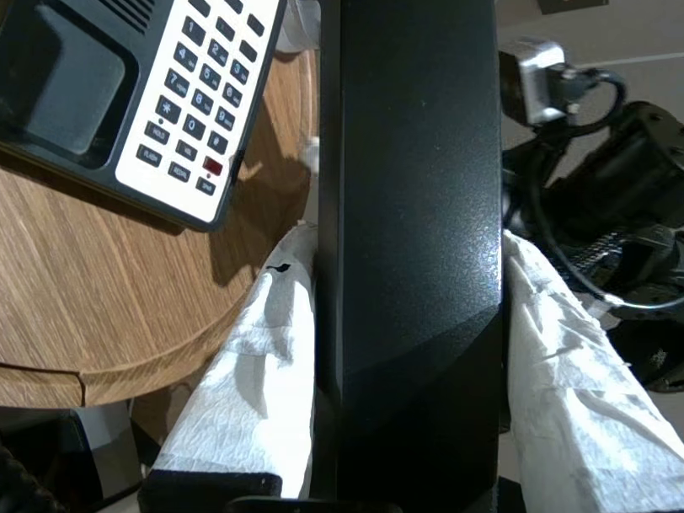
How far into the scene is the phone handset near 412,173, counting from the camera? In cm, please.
9.5 cm
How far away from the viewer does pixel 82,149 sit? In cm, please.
25.2 cm
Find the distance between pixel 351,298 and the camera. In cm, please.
9.2 cm
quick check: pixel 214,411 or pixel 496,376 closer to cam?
Pixel 214,411
